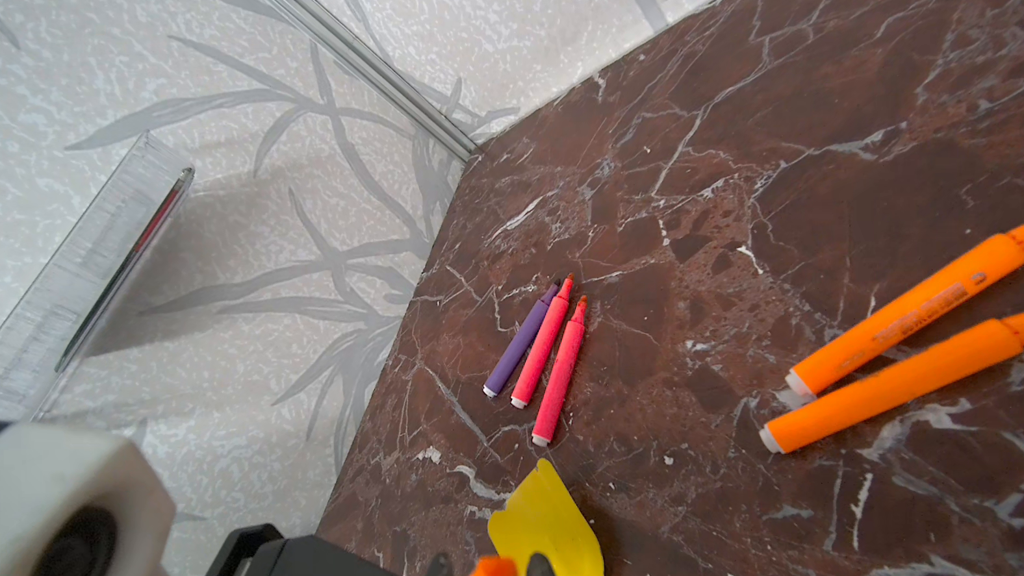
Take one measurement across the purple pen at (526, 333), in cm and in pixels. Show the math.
Physical size ≈ 11.6 cm
Edges: (488, 395), (557, 286)
Apparent size = √((557 − 488)² + (395 − 286)²) = 129 px
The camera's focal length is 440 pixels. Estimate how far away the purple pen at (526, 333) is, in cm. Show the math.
Depth = focal length × physical size / apparent size = 440 × 11.6 / 129 = 39.6 cm
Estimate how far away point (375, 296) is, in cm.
73.4
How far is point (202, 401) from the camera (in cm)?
59.5
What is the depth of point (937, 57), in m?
0.247
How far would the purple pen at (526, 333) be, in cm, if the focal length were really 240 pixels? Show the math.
Depth = focal length × physical size / apparent size = 240 × 11.6 / 129 = 21.6 cm
